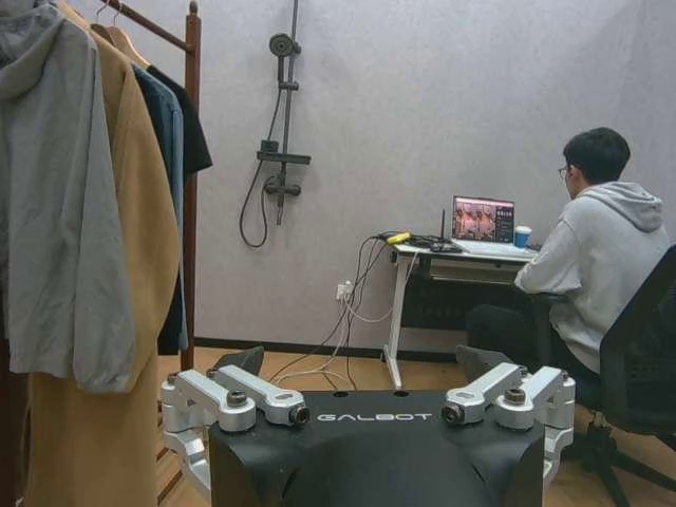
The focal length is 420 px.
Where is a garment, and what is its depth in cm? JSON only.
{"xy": [608, 240], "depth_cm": 127.8}
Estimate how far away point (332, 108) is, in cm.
218.5
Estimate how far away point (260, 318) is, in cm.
237.5
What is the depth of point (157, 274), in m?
0.817
